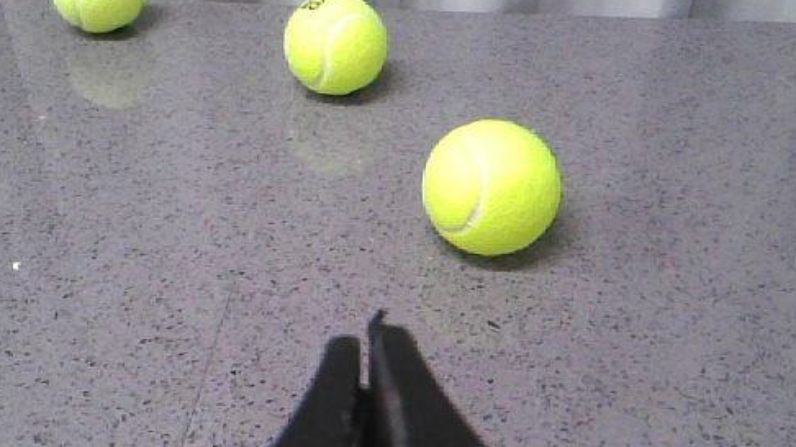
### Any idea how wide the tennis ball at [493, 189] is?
2.6 inches

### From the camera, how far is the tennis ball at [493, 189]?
14.5 inches

